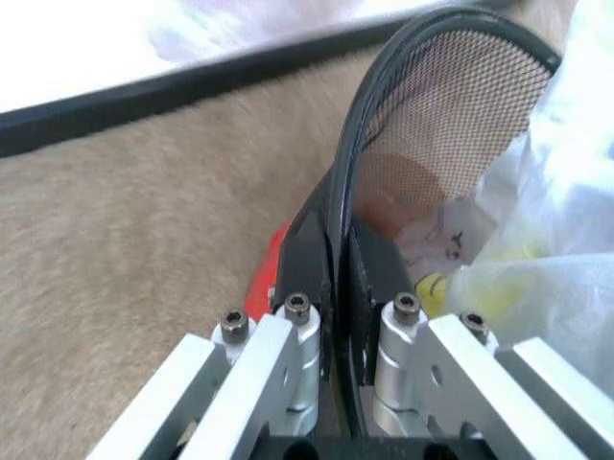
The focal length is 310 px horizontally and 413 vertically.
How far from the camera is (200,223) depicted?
1.261ft

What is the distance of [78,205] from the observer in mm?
350

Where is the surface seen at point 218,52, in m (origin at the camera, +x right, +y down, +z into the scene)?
(-0.101, -0.155, 0.357)

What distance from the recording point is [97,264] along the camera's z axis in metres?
0.346

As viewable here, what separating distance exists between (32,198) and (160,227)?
0.441 feet

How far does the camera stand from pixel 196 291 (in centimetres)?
36.8

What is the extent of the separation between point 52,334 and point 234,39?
1.018 feet

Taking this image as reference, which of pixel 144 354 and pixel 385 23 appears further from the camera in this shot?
pixel 385 23

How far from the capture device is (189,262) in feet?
1.222

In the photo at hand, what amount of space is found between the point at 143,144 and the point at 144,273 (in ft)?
0.395

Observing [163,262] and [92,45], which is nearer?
[92,45]

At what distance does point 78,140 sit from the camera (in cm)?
36.0

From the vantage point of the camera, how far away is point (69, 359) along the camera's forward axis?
32.3 centimetres

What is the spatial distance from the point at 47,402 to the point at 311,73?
43.4 centimetres

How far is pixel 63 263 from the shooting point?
13.29 inches

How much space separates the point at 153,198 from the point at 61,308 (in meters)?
0.127

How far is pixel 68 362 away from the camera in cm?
32.2

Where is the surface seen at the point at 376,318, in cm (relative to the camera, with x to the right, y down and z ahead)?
(2.1, 2.0, 9.3)

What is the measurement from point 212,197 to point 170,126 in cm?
8.8

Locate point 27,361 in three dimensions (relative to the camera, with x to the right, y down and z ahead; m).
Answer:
(-0.284, 0.100, 0.314)

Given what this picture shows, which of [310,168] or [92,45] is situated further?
[310,168]
